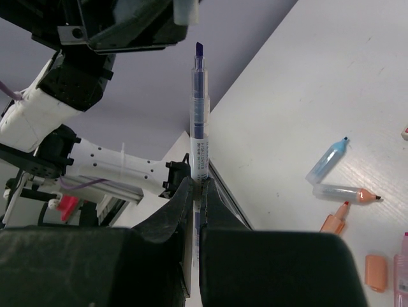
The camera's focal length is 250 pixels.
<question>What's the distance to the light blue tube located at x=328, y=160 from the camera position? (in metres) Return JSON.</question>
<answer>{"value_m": 0.45}</answer>
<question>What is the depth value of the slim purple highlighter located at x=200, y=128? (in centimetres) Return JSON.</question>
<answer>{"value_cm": 13}</answer>
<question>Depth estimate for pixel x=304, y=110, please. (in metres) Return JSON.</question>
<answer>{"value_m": 0.54}</answer>
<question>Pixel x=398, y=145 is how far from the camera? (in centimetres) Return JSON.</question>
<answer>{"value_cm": 39}</answer>
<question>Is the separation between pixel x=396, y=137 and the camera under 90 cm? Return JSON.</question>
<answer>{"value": true}</answer>
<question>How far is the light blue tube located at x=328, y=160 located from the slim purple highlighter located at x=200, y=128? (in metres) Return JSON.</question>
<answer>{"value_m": 0.39}</answer>
